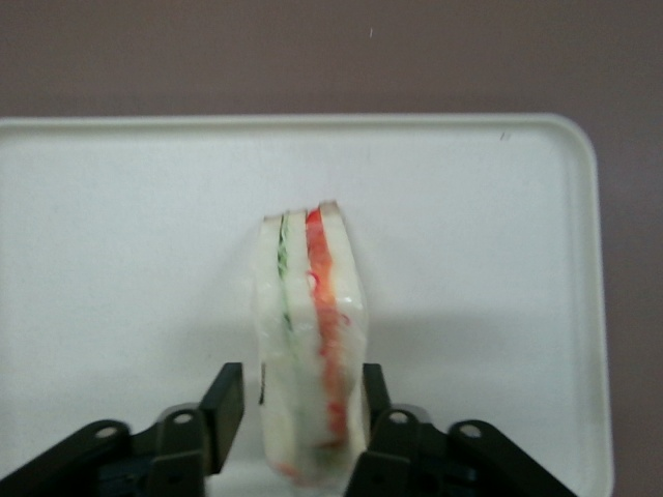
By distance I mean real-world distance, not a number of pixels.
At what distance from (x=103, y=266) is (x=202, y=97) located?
116 millimetres

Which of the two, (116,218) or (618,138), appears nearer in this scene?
(116,218)

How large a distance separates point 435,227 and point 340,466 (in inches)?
5.96

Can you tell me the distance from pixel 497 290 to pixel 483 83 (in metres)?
0.137

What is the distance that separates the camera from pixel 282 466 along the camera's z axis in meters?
0.167

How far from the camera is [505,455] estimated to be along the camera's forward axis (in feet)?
0.319

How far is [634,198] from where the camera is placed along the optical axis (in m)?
0.275

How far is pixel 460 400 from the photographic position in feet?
0.830

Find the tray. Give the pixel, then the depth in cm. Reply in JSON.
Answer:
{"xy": [124, 207], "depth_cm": 23.3}

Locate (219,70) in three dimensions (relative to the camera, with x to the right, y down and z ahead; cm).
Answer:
(-7.0, -11.2, 24.4)

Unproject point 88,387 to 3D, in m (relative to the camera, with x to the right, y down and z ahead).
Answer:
(-0.140, 0.076, 0.227)

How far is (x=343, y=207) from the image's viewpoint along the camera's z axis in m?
0.248

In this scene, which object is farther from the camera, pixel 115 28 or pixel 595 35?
pixel 595 35

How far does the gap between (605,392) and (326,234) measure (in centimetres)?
21.8

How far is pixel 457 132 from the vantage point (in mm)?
259

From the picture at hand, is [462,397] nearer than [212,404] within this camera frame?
No

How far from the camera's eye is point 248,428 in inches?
9.42

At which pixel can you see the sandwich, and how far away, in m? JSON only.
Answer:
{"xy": [312, 343], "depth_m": 0.163}

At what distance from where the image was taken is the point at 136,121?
0.768ft
